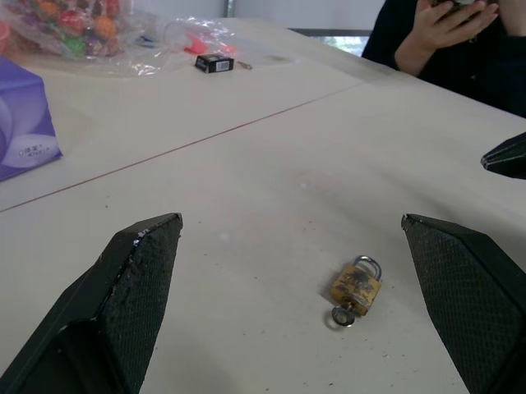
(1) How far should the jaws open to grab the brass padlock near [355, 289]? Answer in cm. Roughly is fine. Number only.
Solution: 2
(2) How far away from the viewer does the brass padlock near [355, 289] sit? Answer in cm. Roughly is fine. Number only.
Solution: 18
